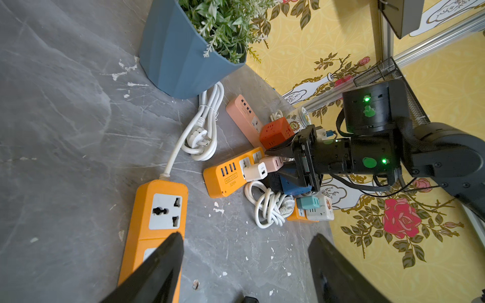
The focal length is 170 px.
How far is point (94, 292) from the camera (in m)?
0.151
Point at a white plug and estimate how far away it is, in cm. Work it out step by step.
Pixel: (255, 173)
Edges: (243, 175), (266, 169)
Size in the image = √((266 − 243)² + (175 − 169)²) = 24 px
True size ≈ 4.4 cm
Depth = focal length × true size ÷ size in the image = 170 × 4.4 ÷ 24 = 31.2 cm
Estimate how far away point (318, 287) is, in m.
0.083
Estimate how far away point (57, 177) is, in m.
0.156
